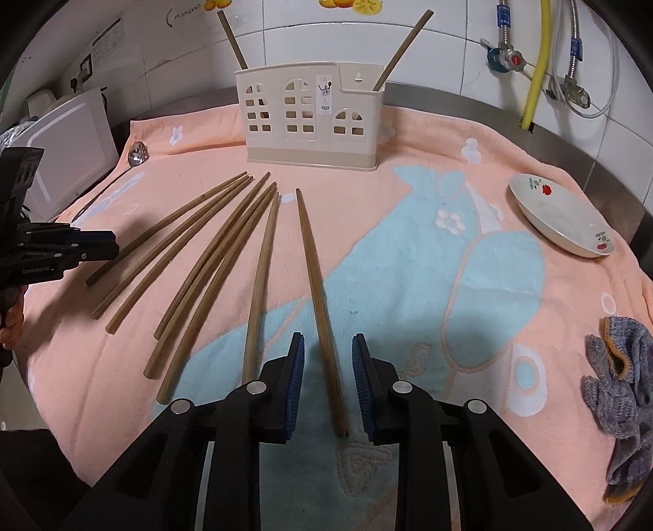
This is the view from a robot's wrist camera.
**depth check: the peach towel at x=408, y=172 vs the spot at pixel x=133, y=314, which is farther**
the peach towel at x=408, y=172

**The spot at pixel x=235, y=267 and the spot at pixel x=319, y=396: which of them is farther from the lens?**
the spot at pixel x=235, y=267

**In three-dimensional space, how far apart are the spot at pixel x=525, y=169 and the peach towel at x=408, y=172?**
0.211m

